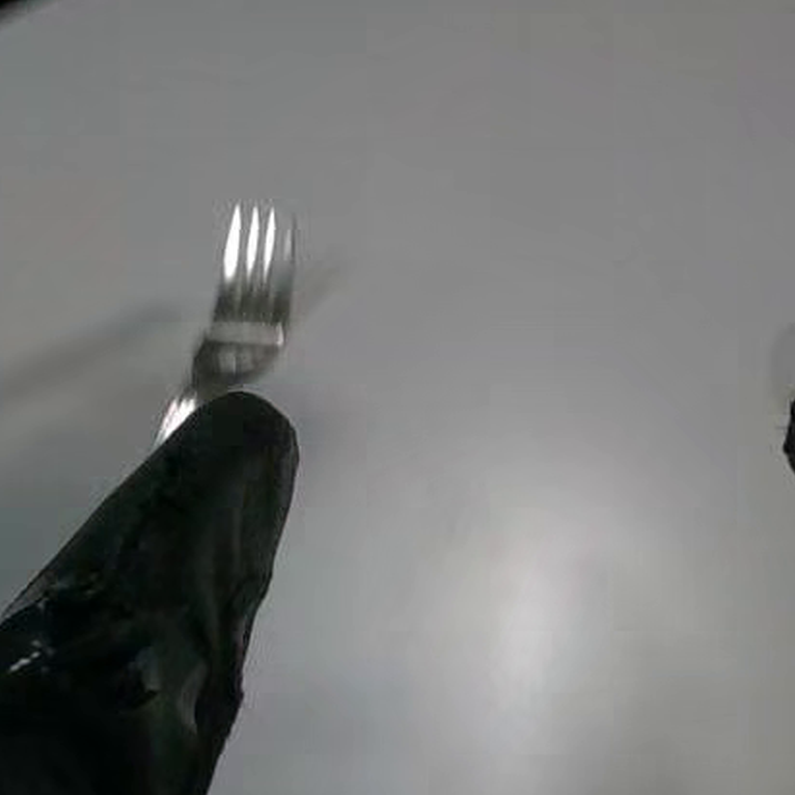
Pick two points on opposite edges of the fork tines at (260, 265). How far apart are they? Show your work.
True span ≈ 2.2 cm
Endpoints: (225, 260), (294, 271)
Span in pixels = √((294 - 225)² + (271 - 260)²) = 70 px
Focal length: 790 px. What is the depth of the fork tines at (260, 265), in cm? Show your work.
Distance = focal length · true span / span in pixels = 790 · 2.2 / 70 = 24.8 cm
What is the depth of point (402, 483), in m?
0.20
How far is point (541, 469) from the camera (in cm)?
21.0
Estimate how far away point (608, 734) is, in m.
0.16
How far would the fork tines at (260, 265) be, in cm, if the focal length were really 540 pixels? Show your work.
Distance = focal length · true span / span in pixels = 540 · 2.2 / 70 = 17.0 cm
